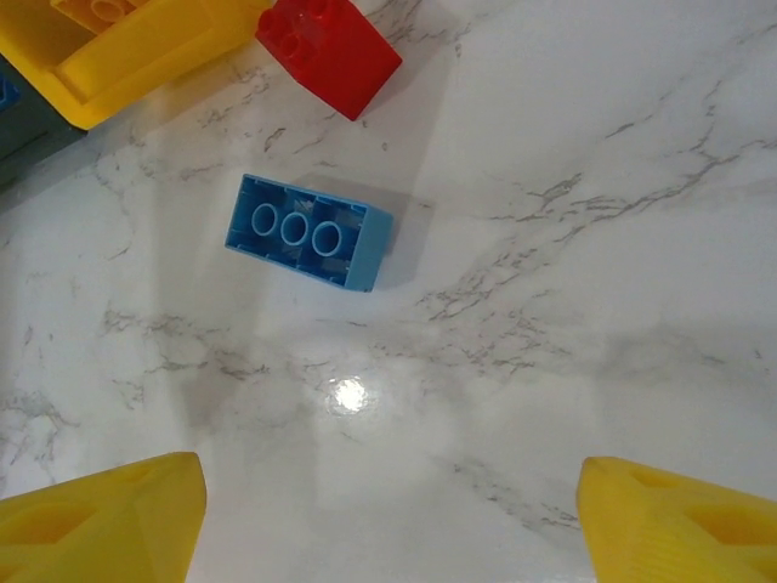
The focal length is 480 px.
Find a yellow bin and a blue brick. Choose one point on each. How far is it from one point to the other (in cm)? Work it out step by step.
Yellow bin: at (92, 55), depth ≈ 21.3 cm
Blue brick: at (328, 237), depth ≈ 18.2 cm
Difference in the image plane ≈ 14.0 cm
Depth difference = 21.3 - 18.2 = 3.1 cm
Straight-line distance = sqrt(difference in the image plane^2 + depth difference^2) = sqrt(14.0^2 + 3.1^2) = 14.3 cm
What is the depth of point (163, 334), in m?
0.248
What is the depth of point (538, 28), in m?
0.167
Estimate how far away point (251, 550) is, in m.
0.214
